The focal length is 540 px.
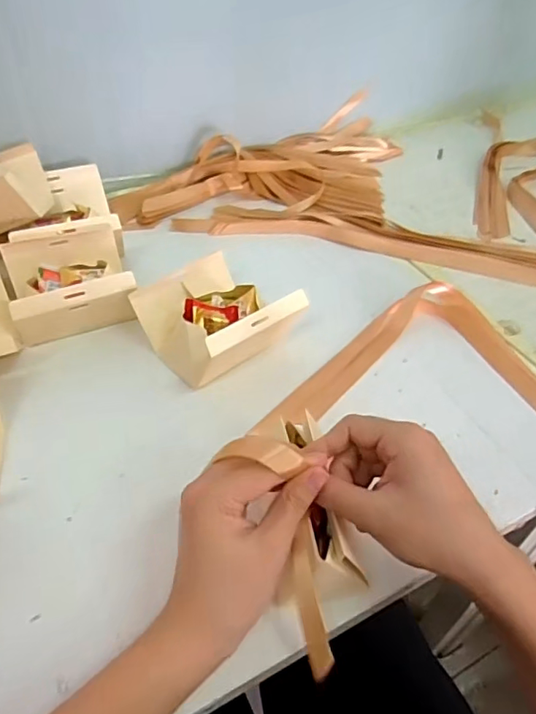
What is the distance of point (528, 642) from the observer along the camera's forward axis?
0.325 m

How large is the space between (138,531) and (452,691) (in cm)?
36.4

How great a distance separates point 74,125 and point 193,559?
0.679 metres

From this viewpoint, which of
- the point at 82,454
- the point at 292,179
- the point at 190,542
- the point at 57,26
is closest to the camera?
the point at 190,542

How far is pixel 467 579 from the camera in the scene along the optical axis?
33.3 centimetres

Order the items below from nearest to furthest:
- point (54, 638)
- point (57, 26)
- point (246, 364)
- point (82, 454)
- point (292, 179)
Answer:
point (54, 638), point (82, 454), point (246, 364), point (57, 26), point (292, 179)

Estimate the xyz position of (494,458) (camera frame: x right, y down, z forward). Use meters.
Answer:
(0.213, 0.095, 0.505)

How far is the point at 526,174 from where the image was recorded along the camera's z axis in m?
0.895

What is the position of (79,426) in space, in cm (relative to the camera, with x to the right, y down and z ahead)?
(-18.4, 6.8, 52.4)

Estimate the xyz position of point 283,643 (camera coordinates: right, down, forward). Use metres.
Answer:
(0.012, 0.211, 0.394)

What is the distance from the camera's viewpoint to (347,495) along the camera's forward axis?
36.2cm

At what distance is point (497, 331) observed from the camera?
2.044ft

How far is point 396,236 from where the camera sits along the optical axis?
746 millimetres

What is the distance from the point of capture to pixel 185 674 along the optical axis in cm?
32.2

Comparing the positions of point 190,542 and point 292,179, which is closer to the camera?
point 190,542

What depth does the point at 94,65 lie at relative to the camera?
0.755 meters

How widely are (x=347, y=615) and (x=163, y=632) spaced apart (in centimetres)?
15.2

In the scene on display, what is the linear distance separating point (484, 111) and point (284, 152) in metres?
0.448

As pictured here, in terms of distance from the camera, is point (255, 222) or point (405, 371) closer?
point (405, 371)

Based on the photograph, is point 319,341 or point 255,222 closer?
point 319,341

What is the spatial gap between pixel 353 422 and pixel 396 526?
8.1cm

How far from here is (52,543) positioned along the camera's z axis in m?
0.440

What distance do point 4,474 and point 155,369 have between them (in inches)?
6.93
